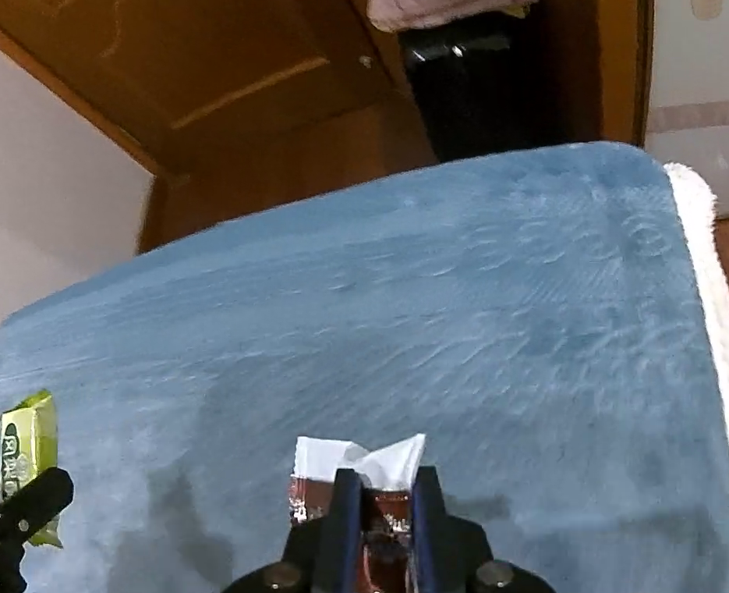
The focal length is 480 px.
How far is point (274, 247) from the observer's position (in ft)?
1.011

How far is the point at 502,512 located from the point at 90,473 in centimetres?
30.0

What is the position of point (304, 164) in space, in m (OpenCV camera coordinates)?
(-0.172, -0.380, 1.323)

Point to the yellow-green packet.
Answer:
(27, 437)

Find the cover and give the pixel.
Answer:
(461, 286)

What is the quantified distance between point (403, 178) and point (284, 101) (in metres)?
1.162

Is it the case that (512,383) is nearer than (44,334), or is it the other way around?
(512,383)

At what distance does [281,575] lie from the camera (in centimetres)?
7.5

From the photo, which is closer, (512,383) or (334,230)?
(512,383)

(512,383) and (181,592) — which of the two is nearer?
(512,383)

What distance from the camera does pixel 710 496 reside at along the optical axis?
15.6 cm

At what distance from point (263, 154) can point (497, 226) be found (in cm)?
129.5

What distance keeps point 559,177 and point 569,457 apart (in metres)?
0.152

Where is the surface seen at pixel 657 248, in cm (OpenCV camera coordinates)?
(14.9, -2.9, 21.1)

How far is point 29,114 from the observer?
3.332ft

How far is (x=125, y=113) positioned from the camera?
126.6 cm

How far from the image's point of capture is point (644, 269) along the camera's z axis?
0.209 metres

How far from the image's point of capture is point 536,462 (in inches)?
7.70

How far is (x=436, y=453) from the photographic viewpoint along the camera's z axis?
215 millimetres
